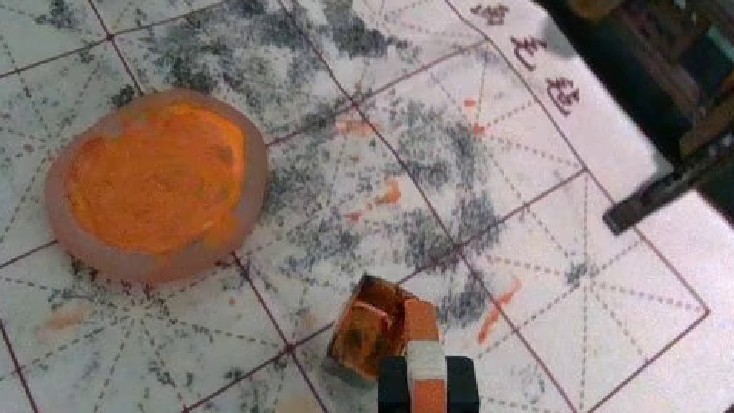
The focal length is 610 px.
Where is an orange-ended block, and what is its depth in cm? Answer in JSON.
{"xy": [429, 396], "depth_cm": 15.2}
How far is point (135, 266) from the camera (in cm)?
26.6
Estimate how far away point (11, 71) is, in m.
0.314
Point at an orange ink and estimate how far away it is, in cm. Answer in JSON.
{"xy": [152, 189], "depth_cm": 28.5}
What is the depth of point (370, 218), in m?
0.309
